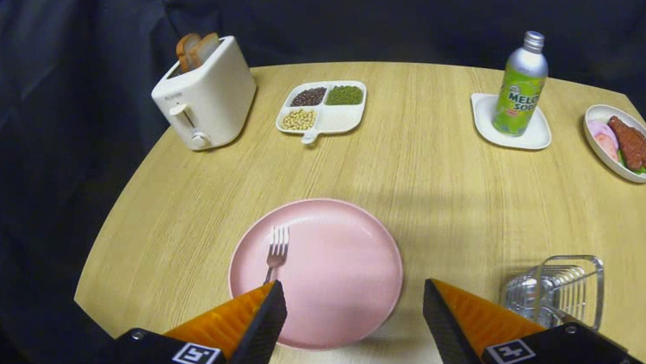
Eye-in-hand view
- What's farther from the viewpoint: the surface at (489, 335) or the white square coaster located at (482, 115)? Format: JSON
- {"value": "white square coaster located at (482, 115)"}
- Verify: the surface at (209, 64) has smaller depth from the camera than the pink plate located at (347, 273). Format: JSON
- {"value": false}
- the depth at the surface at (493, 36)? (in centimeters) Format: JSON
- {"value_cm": 46.5}
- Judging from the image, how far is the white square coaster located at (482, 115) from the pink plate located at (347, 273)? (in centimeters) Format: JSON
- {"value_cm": 35.4}
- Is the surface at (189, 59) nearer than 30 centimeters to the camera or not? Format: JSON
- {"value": false}
